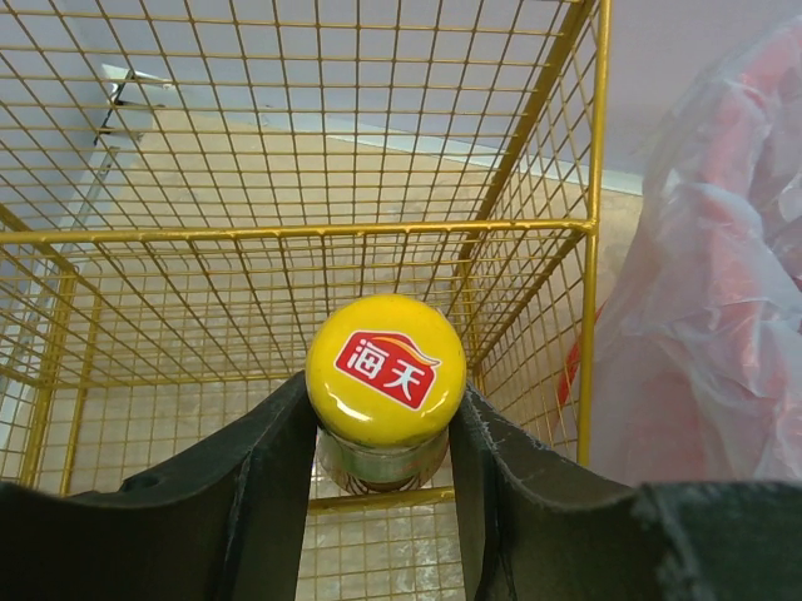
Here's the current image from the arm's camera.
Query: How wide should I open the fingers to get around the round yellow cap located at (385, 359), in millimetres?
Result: 33mm, roughly.
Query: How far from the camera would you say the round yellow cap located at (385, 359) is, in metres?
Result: It's roughly 0.10m from the lens.
